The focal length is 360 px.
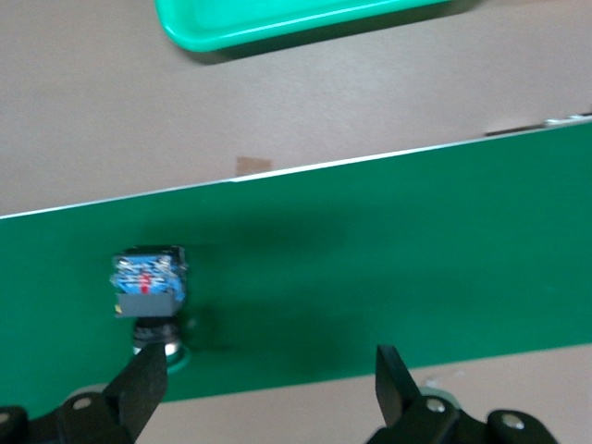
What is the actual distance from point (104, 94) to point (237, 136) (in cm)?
11.1

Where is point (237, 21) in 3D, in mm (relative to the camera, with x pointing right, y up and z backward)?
(-47, 154, -271)

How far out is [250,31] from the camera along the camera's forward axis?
252 millimetres

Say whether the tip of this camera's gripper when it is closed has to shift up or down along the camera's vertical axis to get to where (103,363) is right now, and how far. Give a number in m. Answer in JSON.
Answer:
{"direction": "down", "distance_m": 0.039}

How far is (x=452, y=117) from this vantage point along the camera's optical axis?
0.285 meters

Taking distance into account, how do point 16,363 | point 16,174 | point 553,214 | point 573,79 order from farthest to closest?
point 16,174 > point 573,79 > point 16,363 > point 553,214

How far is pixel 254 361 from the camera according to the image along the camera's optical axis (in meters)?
0.248

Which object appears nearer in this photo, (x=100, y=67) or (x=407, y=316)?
(x=407, y=316)

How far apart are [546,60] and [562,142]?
0.099m

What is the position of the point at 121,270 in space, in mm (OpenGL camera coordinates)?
(-104, -28, -209)

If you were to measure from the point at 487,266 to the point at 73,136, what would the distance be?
0.331 m

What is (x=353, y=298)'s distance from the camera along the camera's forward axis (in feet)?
0.786

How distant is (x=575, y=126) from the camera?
0.218 m

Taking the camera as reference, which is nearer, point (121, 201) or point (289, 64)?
point (121, 201)

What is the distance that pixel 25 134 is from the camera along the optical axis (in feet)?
0.961

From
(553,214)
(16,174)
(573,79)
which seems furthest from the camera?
(16,174)

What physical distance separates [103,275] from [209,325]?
0.079 metres

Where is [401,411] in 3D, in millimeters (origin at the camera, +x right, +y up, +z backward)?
(33, -59, -113)

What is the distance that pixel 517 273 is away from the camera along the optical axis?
235mm

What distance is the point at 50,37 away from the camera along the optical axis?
0.914ft

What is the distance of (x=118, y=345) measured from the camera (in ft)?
0.817

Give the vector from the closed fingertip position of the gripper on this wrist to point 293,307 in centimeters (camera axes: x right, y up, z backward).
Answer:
(0.8, 0.3, -7.7)

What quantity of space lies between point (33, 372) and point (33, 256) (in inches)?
3.41

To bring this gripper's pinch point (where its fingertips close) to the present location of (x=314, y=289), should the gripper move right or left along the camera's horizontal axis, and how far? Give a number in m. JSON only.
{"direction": "right", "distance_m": 0.022}

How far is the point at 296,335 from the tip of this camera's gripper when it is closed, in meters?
0.083

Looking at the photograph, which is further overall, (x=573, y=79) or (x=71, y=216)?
(x=573, y=79)

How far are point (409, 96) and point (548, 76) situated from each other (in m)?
0.110
